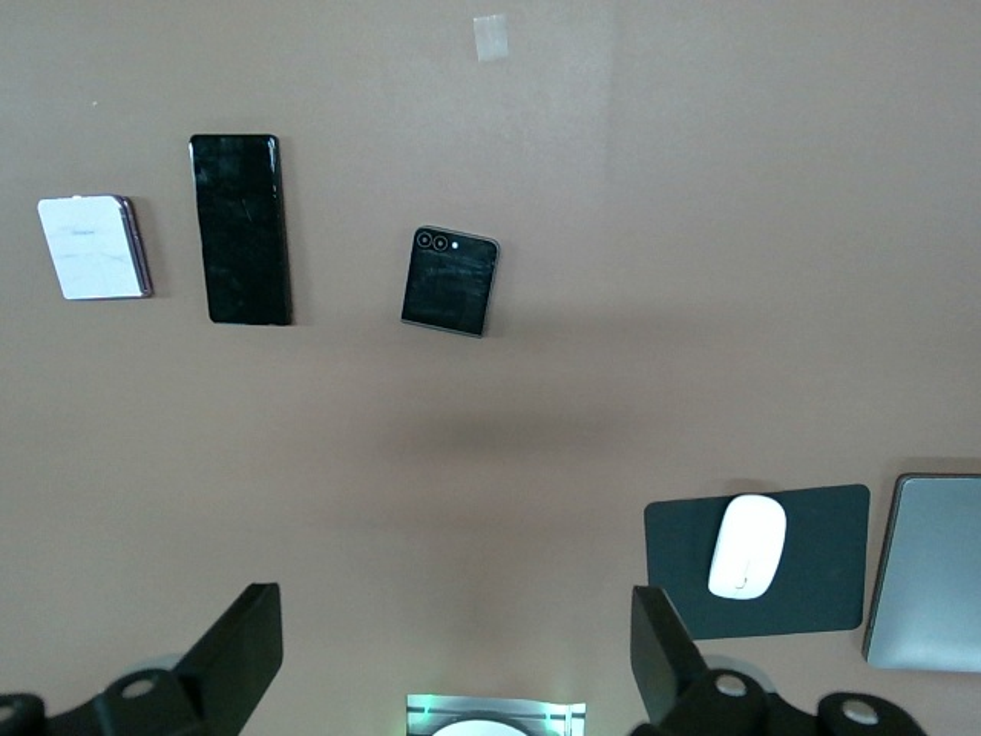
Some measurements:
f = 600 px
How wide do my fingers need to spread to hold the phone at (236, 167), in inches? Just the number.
2.9

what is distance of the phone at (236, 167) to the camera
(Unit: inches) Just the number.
19.2

